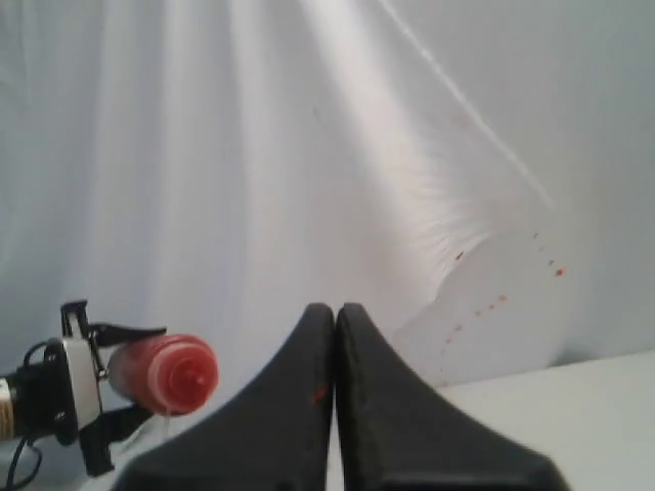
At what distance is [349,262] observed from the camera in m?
0.695

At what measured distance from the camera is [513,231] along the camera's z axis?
65.4cm

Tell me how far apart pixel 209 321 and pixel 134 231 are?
0.625 ft

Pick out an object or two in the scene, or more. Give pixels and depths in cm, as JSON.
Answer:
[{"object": "bottle", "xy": [168, 373], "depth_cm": 44.8}]

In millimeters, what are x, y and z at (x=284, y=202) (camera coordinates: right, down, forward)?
(-60, -32, 703)

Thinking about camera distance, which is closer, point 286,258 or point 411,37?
point 411,37

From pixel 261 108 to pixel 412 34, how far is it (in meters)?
0.213

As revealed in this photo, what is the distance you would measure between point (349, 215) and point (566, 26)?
32.8 centimetres

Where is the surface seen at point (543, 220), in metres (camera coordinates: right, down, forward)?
(0.272, -0.006, 0.635)

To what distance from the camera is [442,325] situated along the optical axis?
744 millimetres

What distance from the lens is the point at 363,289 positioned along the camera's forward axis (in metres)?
0.698

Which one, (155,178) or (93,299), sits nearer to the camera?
(155,178)

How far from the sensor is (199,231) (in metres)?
0.777

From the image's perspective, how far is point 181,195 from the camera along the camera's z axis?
76.7cm

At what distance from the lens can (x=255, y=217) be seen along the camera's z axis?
2.396ft

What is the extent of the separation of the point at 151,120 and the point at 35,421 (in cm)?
43.2

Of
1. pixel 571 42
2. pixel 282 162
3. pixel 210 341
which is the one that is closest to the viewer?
pixel 571 42

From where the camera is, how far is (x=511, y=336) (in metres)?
0.710
